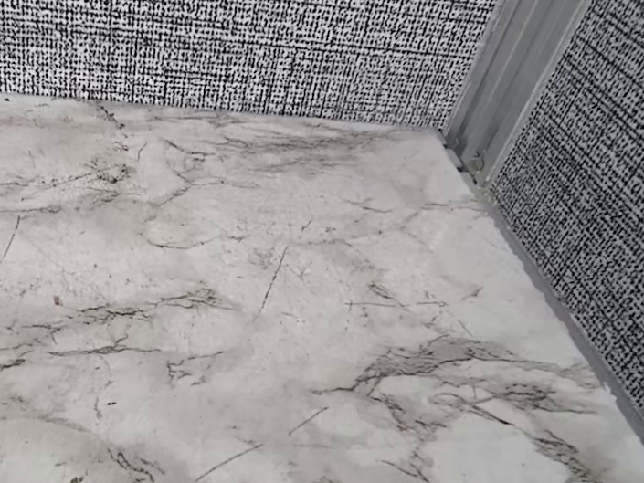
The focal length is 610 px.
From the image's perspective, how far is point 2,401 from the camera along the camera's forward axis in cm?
20.4

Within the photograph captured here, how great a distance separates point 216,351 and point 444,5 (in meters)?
0.314

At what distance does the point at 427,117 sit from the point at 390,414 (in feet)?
0.990

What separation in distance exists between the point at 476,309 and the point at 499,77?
22.0cm

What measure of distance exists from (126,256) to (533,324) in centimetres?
20.1

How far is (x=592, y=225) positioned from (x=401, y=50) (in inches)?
6.56

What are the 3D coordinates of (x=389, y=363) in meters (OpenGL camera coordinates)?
(0.027, -0.052, -0.284)

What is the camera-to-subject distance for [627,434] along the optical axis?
0.293 m

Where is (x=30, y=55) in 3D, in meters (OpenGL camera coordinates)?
(-0.200, 0.120, -0.405)

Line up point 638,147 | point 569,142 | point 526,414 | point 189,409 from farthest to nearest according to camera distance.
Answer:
point 569,142 → point 638,147 → point 526,414 → point 189,409

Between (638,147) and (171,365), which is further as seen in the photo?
(638,147)

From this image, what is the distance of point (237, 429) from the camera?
9.04 inches

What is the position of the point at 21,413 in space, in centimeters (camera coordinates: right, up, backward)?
(-11.1, -5.8, -20.3)

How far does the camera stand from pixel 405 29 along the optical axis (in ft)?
1.572

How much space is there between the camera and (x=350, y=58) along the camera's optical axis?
47.7cm

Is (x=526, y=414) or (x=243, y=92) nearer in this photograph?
(x=526, y=414)

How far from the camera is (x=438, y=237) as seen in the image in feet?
1.220

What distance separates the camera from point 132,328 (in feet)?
0.831

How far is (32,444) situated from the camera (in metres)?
0.195

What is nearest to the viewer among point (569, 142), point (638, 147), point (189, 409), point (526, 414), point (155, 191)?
point (189, 409)

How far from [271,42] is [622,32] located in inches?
8.05

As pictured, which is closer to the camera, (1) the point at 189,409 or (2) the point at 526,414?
(1) the point at 189,409

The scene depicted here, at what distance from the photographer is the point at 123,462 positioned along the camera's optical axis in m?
0.203
